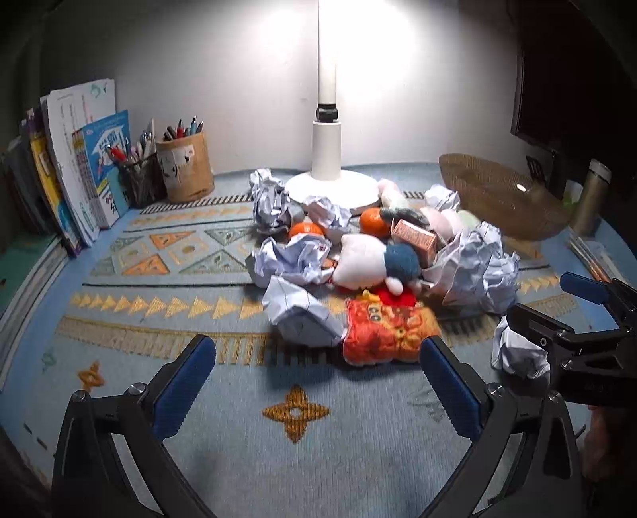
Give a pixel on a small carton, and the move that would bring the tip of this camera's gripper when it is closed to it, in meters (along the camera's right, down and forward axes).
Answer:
[414, 237], offset (0.091, -0.061, 0.081)

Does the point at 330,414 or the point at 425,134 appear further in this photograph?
the point at 425,134

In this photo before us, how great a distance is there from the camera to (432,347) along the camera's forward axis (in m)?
0.09

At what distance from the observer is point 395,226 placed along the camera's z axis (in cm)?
22.6

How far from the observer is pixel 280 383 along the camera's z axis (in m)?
0.16

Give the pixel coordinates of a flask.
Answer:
[593,199]

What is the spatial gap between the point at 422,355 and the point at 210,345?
0.331 feet

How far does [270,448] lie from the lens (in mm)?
124

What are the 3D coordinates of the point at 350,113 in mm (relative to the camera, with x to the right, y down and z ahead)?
(65, -282, 387)

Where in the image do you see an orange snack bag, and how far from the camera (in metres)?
(384, 333), 0.162 metres

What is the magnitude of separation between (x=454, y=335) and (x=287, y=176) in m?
0.40

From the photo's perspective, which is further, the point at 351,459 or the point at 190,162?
the point at 190,162

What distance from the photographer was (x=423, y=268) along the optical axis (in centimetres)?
21.8

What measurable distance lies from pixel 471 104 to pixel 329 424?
0.58 meters

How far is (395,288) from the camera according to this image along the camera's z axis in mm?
204

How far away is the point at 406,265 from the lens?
0.20 m

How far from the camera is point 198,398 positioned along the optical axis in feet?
0.48

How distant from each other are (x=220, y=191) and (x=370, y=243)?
32.3 cm

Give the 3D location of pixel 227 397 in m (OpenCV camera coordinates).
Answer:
(-0.064, 0.095, 0.151)

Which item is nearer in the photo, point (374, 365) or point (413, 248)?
point (374, 365)
